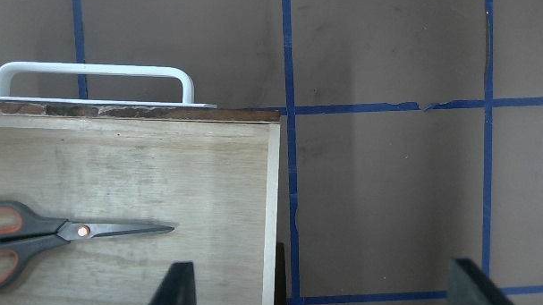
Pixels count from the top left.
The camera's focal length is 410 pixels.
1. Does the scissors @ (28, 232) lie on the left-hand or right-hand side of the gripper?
left
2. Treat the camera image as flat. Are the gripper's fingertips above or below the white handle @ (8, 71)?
below
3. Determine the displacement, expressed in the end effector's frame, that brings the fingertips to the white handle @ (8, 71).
left: 247 millimetres, up: 79 millimetres, forward: 195 millimetres
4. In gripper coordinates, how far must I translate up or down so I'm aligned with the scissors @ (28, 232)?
down: 62 millimetres
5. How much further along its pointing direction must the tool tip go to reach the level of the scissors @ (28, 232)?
about 197 millimetres
